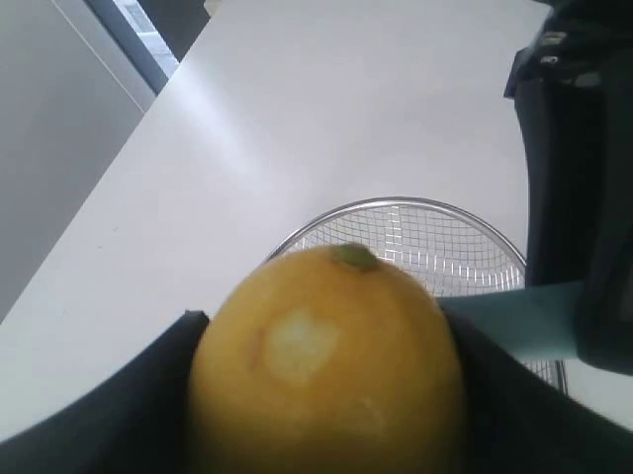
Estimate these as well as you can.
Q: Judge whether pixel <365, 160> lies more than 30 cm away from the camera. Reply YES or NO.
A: YES
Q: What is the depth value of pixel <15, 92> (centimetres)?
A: Its depth is about 74.7 cm.
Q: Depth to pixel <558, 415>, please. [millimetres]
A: 73 mm or so.
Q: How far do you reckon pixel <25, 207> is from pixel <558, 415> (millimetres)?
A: Best guess: 892 mm.
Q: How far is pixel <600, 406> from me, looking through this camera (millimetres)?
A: Estimated at 283 mm.
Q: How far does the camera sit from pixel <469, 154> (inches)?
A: 16.5 in.
